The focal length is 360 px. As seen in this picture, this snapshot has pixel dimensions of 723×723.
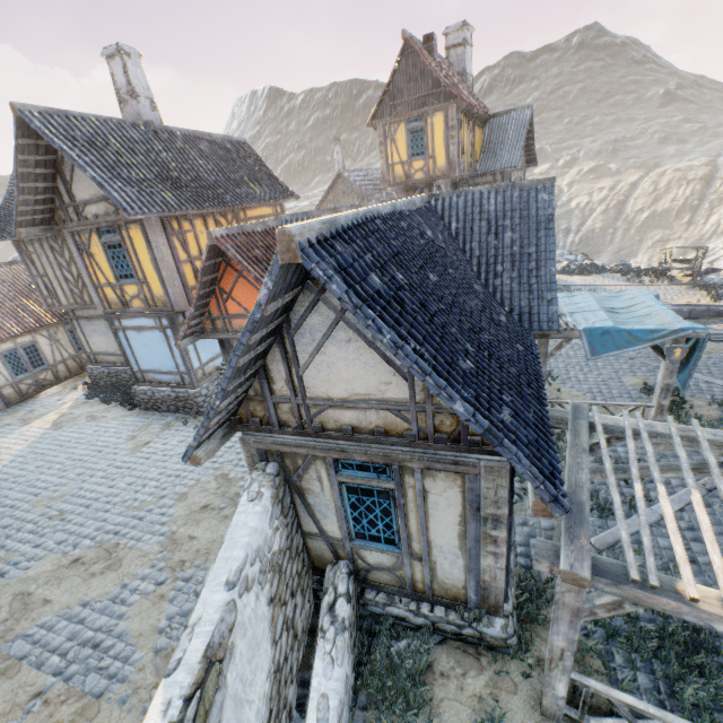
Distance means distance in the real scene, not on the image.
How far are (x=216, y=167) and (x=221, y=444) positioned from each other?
13317mm

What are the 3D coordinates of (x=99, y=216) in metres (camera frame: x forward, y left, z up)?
(11.50, 8.32, 4.62)

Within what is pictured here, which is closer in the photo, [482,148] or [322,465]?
[322,465]

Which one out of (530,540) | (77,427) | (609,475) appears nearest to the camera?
(609,475)

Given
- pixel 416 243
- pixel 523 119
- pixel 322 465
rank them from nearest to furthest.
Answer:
pixel 322 465
pixel 416 243
pixel 523 119

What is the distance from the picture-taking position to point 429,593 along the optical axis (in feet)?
19.4

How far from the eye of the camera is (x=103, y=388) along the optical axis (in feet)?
55.5

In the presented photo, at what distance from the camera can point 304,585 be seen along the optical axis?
622cm

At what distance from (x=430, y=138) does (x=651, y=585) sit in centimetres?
1926

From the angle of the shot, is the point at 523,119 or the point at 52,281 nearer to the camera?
the point at 52,281

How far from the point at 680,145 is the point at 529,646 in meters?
97.4

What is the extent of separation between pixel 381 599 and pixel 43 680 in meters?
5.84

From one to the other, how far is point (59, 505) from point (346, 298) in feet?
37.9

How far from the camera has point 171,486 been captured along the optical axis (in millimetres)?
10180

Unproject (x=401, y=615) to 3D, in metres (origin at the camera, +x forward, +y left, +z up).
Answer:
(6.01, -0.67, -4.22)

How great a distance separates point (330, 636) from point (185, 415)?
1084 centimetres

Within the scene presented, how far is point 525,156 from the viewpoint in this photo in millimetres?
22703

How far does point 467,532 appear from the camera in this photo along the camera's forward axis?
16.6 feet

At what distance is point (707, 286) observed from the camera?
18.6 metres

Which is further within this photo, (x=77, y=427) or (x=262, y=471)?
(x=77, y=427)

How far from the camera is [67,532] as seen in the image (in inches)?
358

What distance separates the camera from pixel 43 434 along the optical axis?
14.0 meters

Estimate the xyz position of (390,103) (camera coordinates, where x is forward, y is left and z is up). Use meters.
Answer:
(17.89, -1.43, 12.78)
